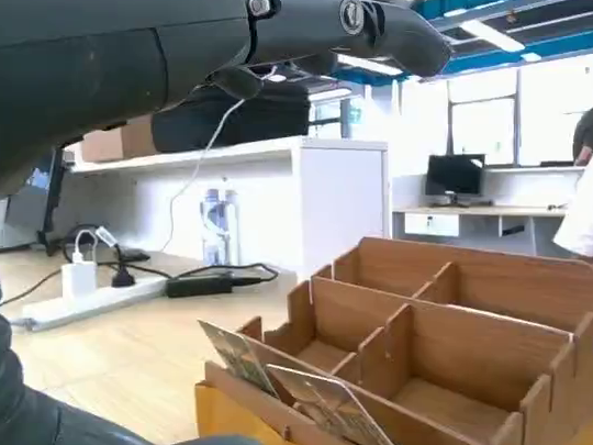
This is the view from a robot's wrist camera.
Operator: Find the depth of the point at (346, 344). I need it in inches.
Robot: The point at (346, 344) has a depth from the camera of 13.9 in.
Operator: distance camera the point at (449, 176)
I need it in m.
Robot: The point at (449, 176) has a depth from the camera of 3.387 m.
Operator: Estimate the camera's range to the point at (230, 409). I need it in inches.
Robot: In camera coordinates, the point at (230, 409) has a depth of 11.7 in.
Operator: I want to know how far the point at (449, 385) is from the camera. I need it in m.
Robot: The point at (449, 385) sits 0.283 m from the camera.
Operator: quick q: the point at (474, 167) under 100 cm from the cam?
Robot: no
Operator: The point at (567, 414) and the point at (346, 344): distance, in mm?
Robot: The vector from the point at (567, 414) to the point at (346, 344) has a length of 162 mm.
